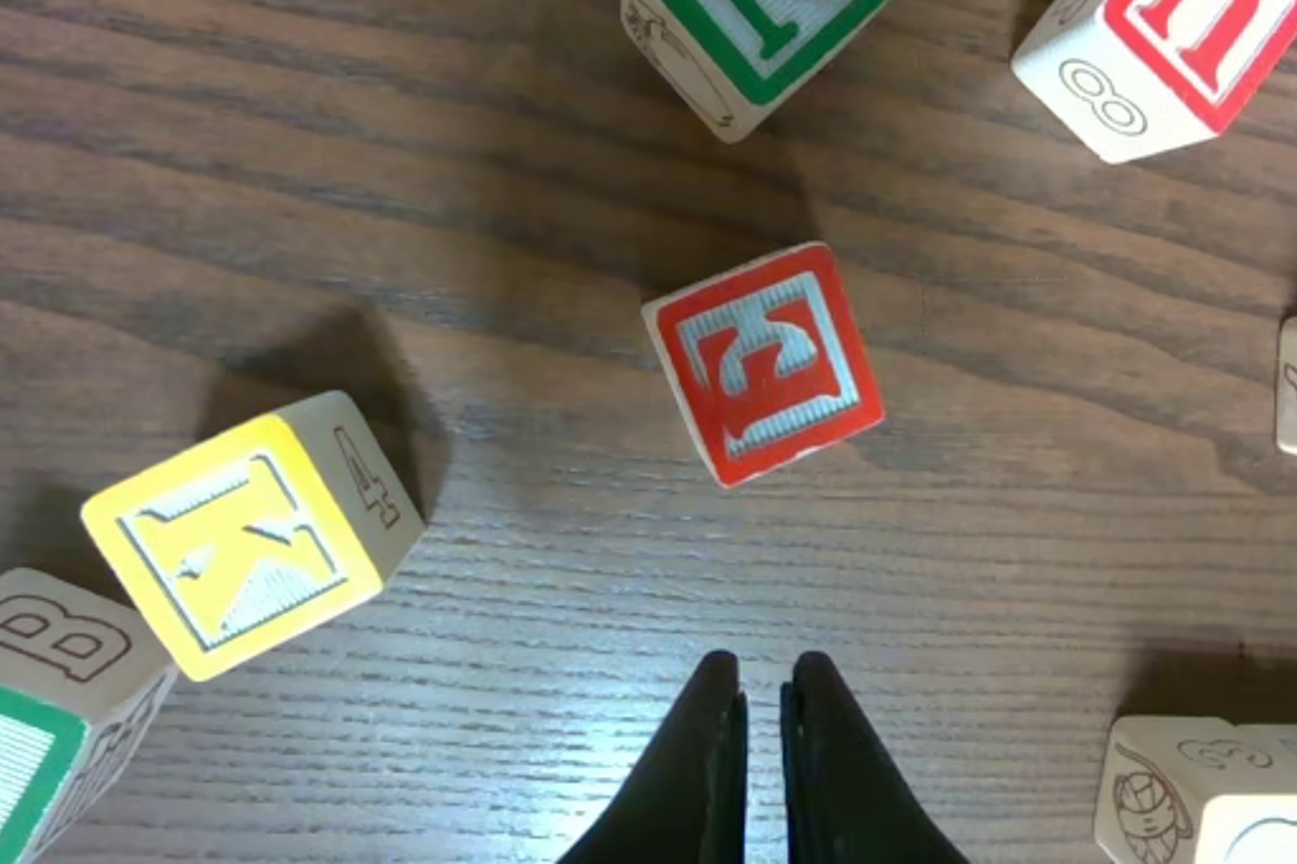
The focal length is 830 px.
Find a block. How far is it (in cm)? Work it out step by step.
Location: (254, 535)
Opposite edges: (212, 439), (307, 629)
Span in pixels = √((307 − 212)² + (629 − 439)²) = 212 px
Actual span ≈ 3.0 cm
Distance = focal length × actual span / span in pixels = 830 × 3.0 / 212 = 11.7 cm
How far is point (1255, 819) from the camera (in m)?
0.15
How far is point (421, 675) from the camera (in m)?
0.15
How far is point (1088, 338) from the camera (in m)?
0.17
